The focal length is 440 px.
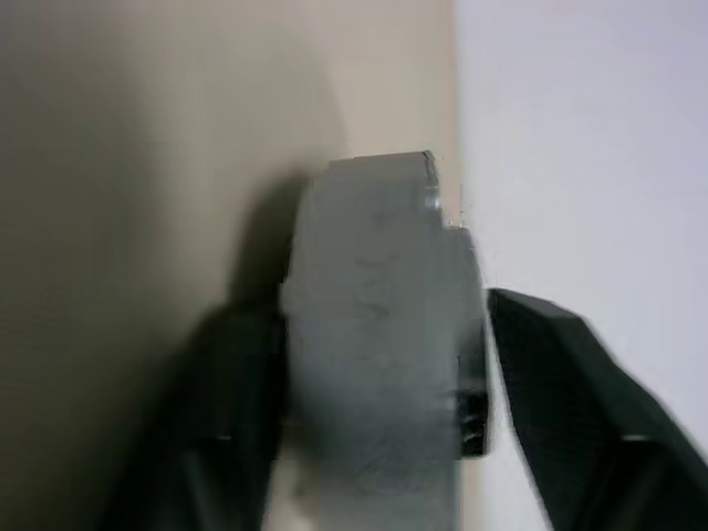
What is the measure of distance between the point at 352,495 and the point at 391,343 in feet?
0.091

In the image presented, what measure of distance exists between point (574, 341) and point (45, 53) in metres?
0.088

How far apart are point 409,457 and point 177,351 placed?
4.2cm

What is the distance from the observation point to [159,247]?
7.0 cm

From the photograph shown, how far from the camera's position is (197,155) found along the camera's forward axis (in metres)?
0.079

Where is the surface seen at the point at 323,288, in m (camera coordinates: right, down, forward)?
(-0.005, 0.004, 0.077)

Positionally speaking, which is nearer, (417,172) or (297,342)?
(297,342)

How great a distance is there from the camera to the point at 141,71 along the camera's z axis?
0.229 ft

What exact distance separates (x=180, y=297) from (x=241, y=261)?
17 millimetres

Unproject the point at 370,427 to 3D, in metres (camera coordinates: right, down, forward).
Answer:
(0.003, 0.026, 0.070)

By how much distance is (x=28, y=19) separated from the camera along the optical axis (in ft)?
0.181

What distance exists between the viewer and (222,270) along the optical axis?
0.270 ft

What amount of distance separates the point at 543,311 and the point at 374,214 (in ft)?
0.119

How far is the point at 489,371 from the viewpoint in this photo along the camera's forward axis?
78 mm

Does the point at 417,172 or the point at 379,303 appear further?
the point at 417,172

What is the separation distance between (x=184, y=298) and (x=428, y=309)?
41mm

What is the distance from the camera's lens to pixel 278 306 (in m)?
0.081

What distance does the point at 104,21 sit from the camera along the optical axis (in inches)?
2.54

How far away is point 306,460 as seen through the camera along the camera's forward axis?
75mm

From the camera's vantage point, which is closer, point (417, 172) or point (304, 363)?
point (304, 363)

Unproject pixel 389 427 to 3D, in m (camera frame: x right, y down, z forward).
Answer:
(0.006, 0.026, 0.070)
